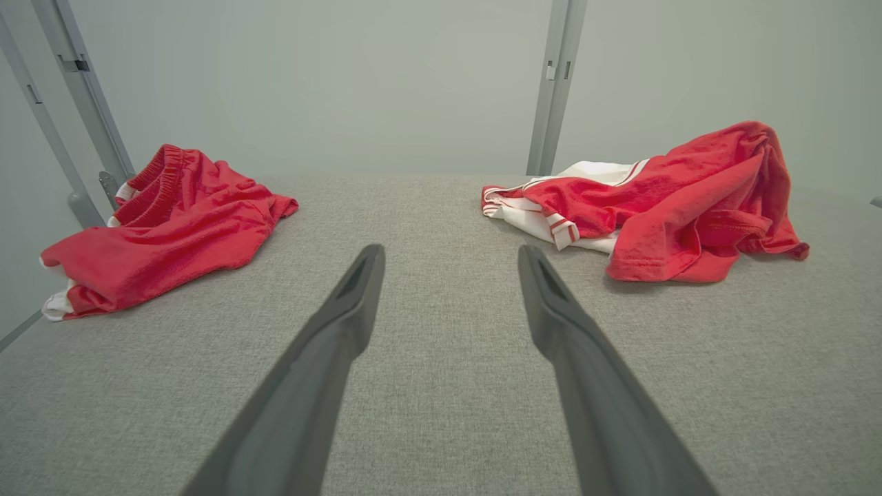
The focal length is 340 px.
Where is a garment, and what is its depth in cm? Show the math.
Pixel: (191, 224)
Edge pixels: (78, 317), (238, 174)
Span in the image = √((238 - 78)² + (317 - 174)²) = 215 px
True span ≈ 18.5 cm
Depth = focal length · true span / span in the image = 340 · 18.5 / 215 = 29.3 cm
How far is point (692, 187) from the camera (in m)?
0.281
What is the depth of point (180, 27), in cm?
64.0
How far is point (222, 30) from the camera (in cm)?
64.5
